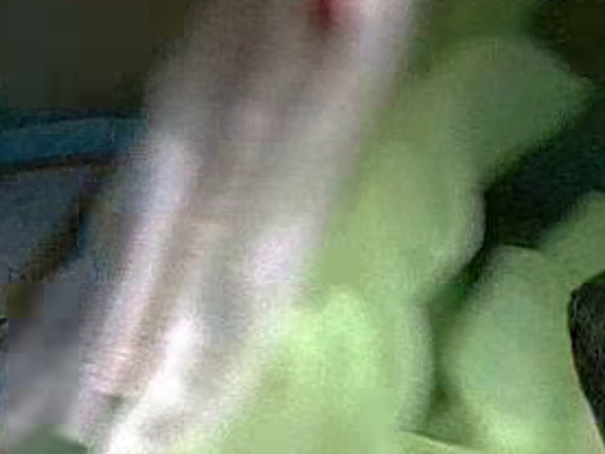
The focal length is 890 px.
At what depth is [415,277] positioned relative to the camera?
10.02 inches

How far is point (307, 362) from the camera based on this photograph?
0.732 ft

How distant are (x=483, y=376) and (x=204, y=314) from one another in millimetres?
104

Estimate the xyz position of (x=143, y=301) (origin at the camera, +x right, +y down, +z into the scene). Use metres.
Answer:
(-0.039, 0.018, 0.221)

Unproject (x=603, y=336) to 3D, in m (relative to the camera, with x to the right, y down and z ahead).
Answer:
(0.032, 0.012, 0.100)

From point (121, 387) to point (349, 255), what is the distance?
0.07m

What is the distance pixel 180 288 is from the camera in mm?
219

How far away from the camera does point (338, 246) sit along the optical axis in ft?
0.76

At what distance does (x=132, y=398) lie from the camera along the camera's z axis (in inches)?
8.78

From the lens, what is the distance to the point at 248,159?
0.20m

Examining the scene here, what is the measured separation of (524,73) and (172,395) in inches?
7.07

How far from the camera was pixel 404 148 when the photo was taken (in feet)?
0.85

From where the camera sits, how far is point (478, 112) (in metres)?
0.30

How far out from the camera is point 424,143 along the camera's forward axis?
0.873ft

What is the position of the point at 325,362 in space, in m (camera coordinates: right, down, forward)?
(0.005, 0.033, 0.225)
